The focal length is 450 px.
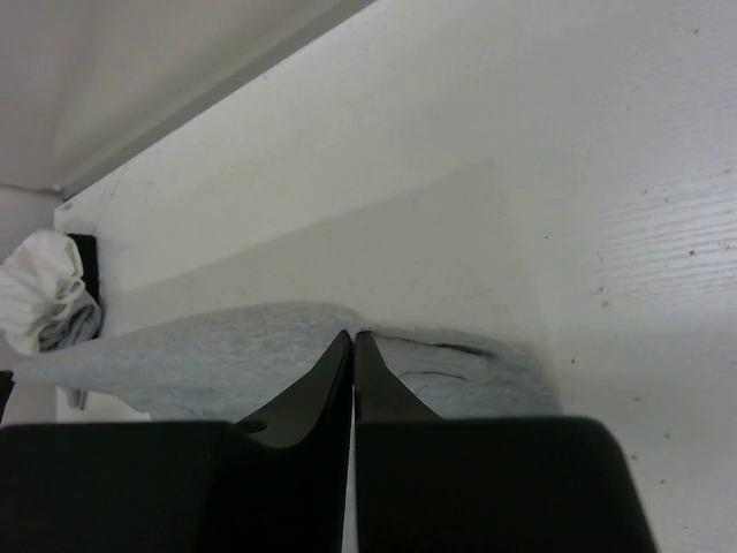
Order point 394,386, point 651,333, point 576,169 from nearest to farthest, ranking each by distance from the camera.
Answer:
point 394,386, point 651,333, point 576,169

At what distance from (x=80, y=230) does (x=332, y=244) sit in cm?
48.5

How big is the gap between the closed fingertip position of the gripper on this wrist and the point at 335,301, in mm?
202

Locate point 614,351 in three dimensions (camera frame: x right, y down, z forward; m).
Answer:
(0.128, 0.037, 0.235)

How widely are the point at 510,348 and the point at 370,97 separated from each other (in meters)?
0.21

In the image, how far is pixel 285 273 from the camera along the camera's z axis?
15.15 inches

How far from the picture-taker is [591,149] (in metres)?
0.24

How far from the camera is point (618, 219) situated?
0.24m

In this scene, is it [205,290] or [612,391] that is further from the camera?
[205,290]

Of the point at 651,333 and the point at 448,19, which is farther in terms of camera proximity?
the point at 448,19

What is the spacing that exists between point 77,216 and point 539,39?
65.3 centimetres

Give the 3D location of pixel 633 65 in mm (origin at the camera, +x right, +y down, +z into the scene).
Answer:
(138, -113, 234)

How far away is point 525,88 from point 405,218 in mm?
109

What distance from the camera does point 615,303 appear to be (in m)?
0.24

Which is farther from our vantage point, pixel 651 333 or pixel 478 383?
pixel 478 383

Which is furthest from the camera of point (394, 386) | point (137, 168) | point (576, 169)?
point (137, 168)

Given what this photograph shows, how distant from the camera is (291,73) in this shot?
15.33 inches

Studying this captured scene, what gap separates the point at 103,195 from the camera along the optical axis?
1.972 ft

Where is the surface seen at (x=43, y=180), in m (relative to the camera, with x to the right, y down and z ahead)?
(-0.510, -0.156, 0.697)

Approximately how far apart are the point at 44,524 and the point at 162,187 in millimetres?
540

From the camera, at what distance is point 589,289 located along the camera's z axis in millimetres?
243

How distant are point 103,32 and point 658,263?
0.50m

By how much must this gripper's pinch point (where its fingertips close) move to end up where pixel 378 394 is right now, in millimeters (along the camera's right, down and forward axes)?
(7, 3, -59)

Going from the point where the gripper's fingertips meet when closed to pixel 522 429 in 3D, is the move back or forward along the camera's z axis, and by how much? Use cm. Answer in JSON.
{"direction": "back", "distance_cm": 11.6}

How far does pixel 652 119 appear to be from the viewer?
8.99 inches

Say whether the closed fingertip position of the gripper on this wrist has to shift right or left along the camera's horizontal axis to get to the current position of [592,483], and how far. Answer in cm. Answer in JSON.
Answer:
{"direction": "right", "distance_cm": 2.0}

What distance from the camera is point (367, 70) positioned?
1.113 feet
